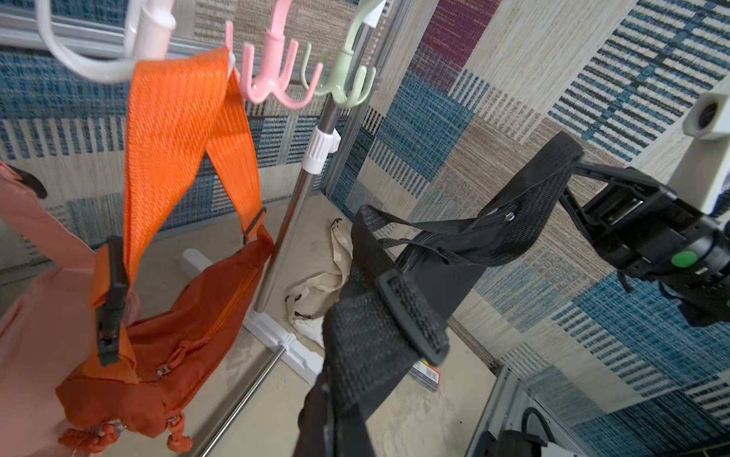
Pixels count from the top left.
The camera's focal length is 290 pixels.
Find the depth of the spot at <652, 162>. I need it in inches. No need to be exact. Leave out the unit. 22
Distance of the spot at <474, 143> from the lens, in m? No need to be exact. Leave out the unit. 0.72
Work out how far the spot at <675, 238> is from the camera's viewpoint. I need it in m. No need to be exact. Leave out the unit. 0.26
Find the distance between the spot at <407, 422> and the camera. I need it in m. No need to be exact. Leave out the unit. 0.58
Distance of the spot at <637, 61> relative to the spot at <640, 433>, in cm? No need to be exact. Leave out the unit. 70
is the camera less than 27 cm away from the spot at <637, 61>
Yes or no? no
